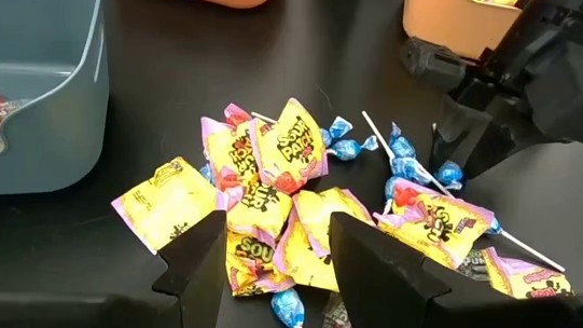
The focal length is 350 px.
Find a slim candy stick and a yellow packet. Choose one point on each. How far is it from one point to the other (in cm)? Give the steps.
Slim candy stick: pixel (505, 234), depth ~ 28.7 cm
Yellow packet: pixel (165, 204), depth ~ 28.1 cm
Gap across the image ~ 28.2 cm
Depth gap = 28.7 - 28.1 = 0.6 cm
Total distance = sqrt(gap across the image**2 + depth gap**2) = sqrt(28.2**2 + 0.6**2) = 28.2 cm
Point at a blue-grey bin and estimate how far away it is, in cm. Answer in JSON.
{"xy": [0, 29], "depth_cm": 33.3}
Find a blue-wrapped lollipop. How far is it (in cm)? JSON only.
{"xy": [288, 305], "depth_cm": 24.0}
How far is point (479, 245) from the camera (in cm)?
28.7
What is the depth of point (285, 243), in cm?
24.8
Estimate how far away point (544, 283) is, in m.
0.24
